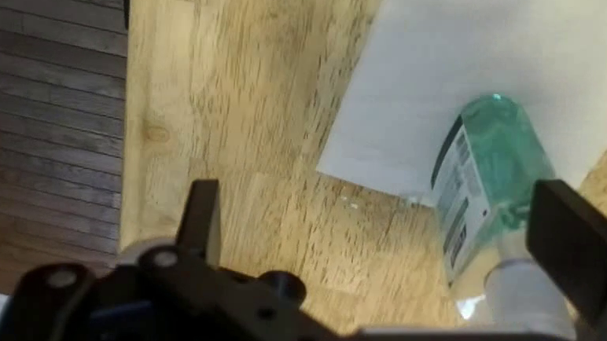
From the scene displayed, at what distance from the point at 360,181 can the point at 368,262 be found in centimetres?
6.9

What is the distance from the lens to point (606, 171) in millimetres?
337

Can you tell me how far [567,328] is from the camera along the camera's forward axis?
0.710 feet

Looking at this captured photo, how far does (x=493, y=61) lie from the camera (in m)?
0.303

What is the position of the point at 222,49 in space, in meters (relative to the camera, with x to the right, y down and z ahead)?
(-0.045, -0.068, 0.316)

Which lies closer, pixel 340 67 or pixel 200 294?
pixel 200 294

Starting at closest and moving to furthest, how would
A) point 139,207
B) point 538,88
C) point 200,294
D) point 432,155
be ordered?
point 200,294 < point 538,88 < point 432,155 < point 139,207

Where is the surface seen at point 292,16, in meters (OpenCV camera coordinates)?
(-0.006, -0.082, 0.302)

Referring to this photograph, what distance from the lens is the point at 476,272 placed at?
9.74 inches

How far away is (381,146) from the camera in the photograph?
0.338 m

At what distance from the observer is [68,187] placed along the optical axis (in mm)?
1569

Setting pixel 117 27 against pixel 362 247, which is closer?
pixel 362 247

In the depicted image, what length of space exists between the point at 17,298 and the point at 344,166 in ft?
0.857

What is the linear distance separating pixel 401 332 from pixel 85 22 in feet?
4.440

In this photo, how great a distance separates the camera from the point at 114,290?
0.369 feet

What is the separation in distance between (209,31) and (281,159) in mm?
91

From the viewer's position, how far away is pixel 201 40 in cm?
31.4

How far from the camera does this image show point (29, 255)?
5.698 ft

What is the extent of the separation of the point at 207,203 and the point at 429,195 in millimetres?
237

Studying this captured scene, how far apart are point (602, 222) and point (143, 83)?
26.4cm

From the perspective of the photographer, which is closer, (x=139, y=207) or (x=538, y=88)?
(x=538, y=88)

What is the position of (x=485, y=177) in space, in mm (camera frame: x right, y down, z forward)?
(81, 3, 265)

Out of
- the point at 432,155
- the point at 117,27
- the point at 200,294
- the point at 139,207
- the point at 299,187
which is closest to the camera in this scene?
the point at 200,294
